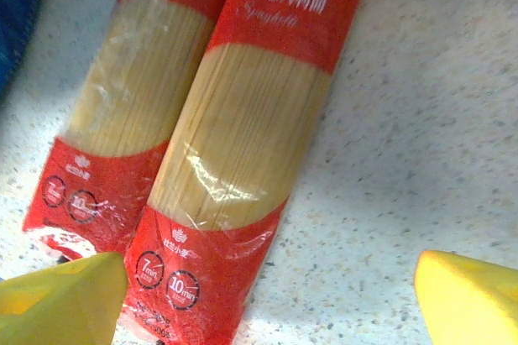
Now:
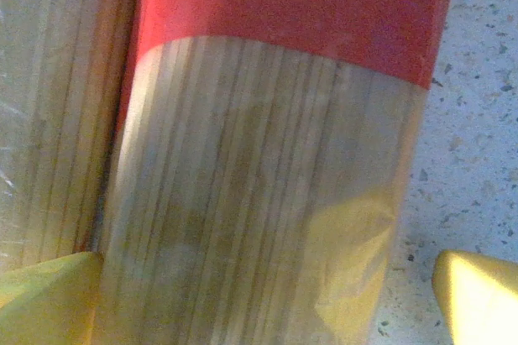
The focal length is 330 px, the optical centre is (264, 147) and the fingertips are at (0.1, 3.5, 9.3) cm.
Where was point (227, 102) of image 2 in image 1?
[236, 70]
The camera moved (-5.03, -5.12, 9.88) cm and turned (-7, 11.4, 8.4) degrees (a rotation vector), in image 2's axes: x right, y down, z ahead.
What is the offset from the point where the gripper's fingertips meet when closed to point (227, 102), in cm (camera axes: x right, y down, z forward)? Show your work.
In image 1: (236, 70)
Lens distortion: small
Without the rotation = (236, 70) rotated by (7, -11.4, -8.4) degrees = (150, 32)
Shift in x = 150 - 227 = -77 px
Pixels from centre = 150 - 264 = -114 px
Depth = (focal length * move right - pixels from centre * move ahead) / shift = (330 * (-5.03) - (-114) * 9.88) / (-77) = (-1659.9 - (-1126.32)) / (-77) = -533.58 / (-77) = 6.9 cm
Right of the camera = (x - centre x) * depth / focal length = (227 - 264) * 6.9 / 330 = -0.8 cm
Down from the camera = (y - centre y) * depth / focal length = (102 - 147) * 6.9 / 330 = -0.9 cm
From the fingertips = (right, down, depth) - fingertips = (-0.8, -0.9, 6.9) - (0.1, 3.5, 9.3) = (-0.9, -4.4, -2.4) cm
Between the fingers? no
